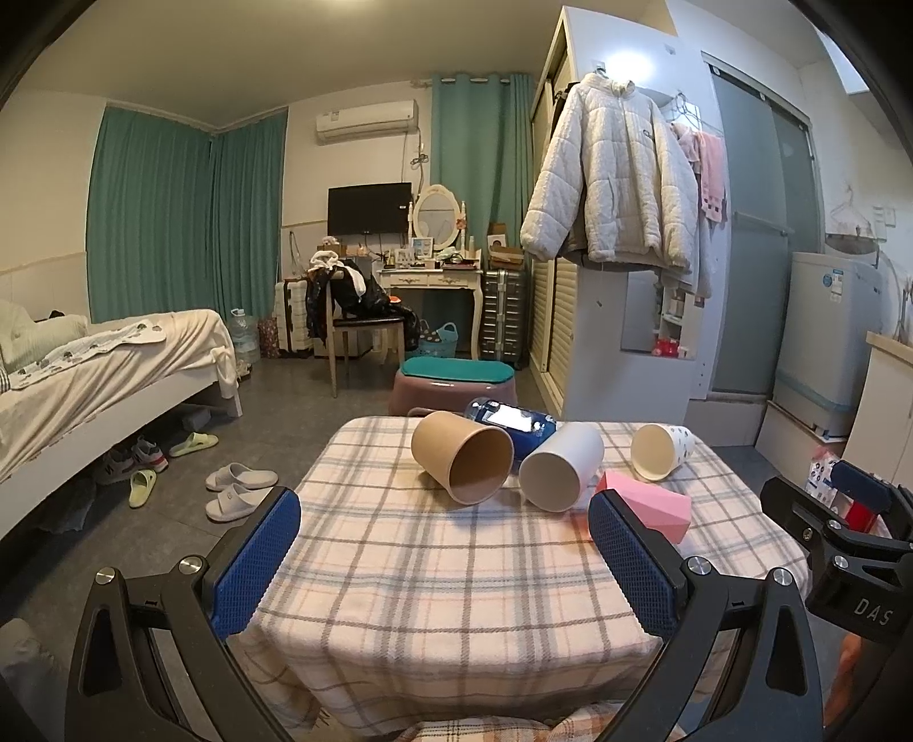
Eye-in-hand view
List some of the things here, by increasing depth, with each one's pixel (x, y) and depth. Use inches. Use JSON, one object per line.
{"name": "white cup", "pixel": [553, 478], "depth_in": 13.2}
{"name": "white cup", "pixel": [657, 450], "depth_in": 14.9}
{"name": "brown cup", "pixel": [472, 460], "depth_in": 16.6}
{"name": "white puffer jacket", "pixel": [609, 138], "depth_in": 34.2}
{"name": "teal-topped stool", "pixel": [422, 384], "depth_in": 35.4}
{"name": "slipper", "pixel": [235, 502], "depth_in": 38.5}
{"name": "slipper", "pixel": [250, 479], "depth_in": 44.3}
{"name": "slipper", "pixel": [196, 442], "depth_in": 52.5}
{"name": "wooden chair", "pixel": [394, 326], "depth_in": 74.6}
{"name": "black suitcase", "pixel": [503, 332], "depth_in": 96.6}
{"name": "black television", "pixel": [374, 208], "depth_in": 103.1}

